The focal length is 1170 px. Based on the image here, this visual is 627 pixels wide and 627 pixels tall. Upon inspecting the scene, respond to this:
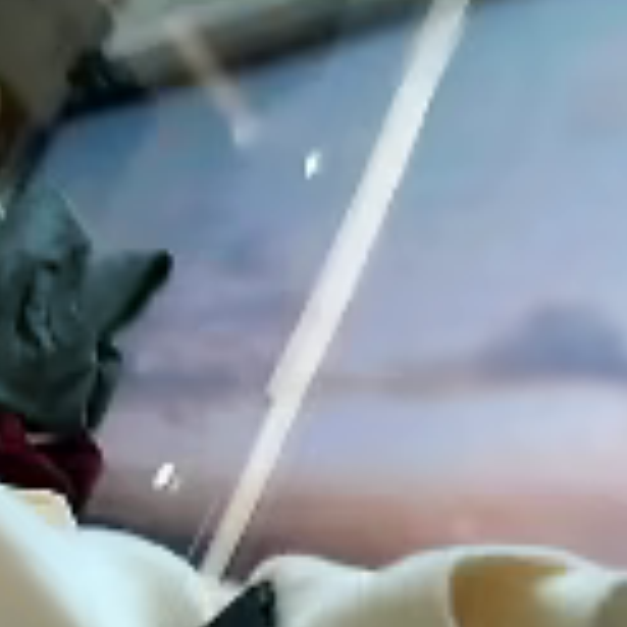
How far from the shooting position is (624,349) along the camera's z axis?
75.6 cm

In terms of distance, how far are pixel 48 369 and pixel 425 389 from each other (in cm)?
31.4

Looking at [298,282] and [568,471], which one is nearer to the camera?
[568,471]

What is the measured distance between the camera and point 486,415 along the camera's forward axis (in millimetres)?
777

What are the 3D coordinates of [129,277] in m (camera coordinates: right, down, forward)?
(-0.157, -0.031, 1.005)

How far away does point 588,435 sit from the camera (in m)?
0.725

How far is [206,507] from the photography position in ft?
2.771

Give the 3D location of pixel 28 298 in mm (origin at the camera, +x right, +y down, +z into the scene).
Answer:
(-246, -14, 1005)

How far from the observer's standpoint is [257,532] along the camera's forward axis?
80.1 centimetres

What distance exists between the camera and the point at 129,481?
0.908 m

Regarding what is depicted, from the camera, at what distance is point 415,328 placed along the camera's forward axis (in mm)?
870

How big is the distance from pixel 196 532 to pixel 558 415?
0.270m

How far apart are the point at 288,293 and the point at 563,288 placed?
24.7 cm

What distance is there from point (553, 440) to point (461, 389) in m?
0.089

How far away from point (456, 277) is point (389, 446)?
15.3 cm

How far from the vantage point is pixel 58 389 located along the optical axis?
3.033ft

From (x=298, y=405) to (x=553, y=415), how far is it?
0.207 metres

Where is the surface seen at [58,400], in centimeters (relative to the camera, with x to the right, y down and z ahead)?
(-20.2, 6.8, 91.6)

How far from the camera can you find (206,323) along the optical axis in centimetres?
100.4

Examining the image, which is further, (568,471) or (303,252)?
(303,252)
